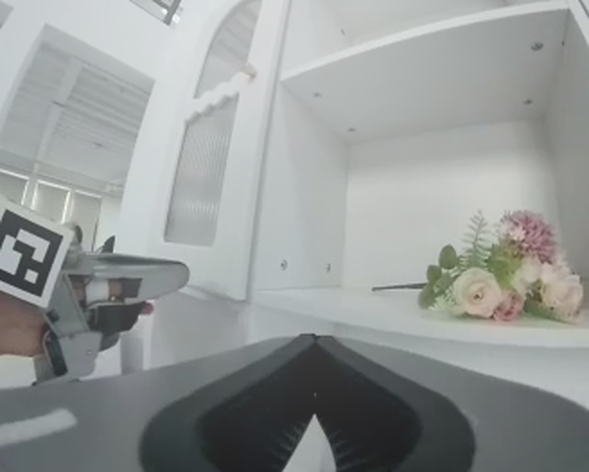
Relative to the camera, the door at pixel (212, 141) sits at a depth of 43.6 centimeters.
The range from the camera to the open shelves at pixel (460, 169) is 40.0 centimeters.
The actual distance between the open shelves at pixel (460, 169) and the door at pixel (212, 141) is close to 42.3 centimeters.
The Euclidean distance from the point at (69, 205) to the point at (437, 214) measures 651.6 centimeters.
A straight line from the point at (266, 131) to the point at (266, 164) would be 5.0 centimeters long.
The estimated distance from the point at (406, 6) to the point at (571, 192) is 50.9 centimeters.
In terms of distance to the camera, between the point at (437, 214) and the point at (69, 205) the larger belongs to the point at (69, 205).
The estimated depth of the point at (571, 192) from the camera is 24.4 centimeters.
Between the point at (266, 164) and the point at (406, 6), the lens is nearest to the point at (266, 164).
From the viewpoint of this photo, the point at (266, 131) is 36.4 centimeters away.
